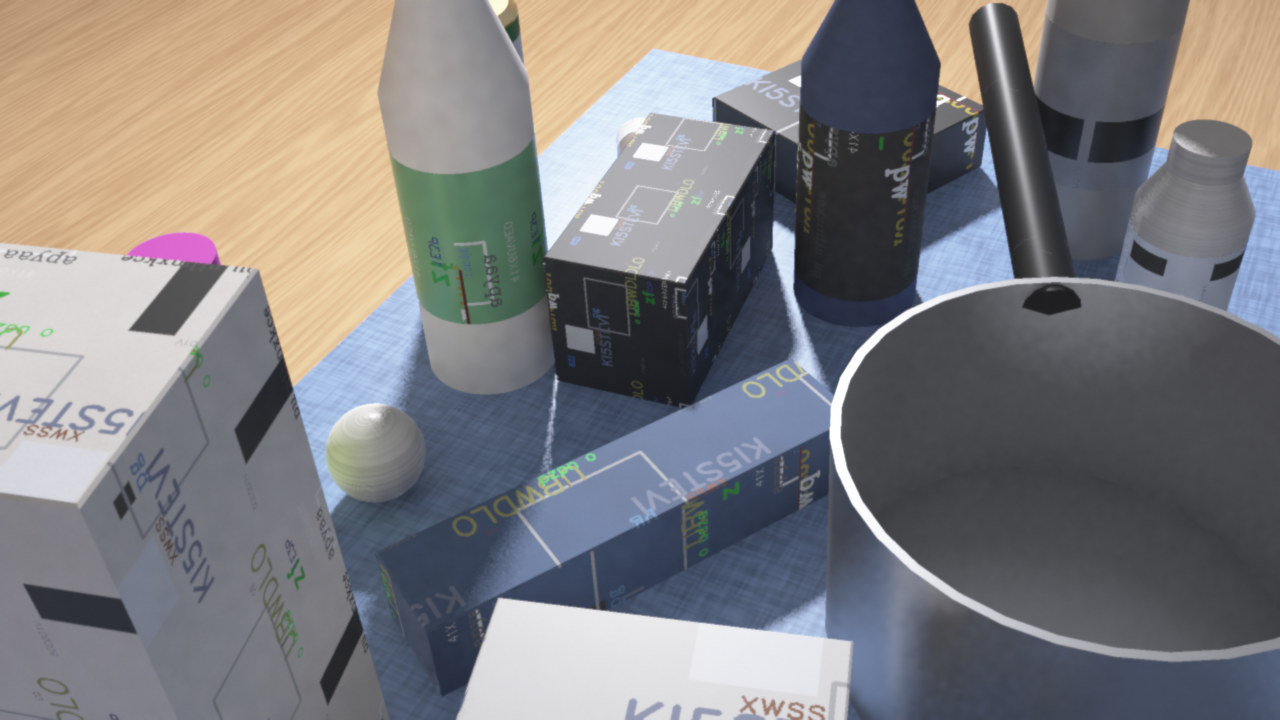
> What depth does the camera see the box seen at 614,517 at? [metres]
0.470 metres
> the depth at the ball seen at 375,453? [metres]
0.507 metres
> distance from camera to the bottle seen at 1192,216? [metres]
0.525 metres
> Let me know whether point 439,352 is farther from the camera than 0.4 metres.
Yep
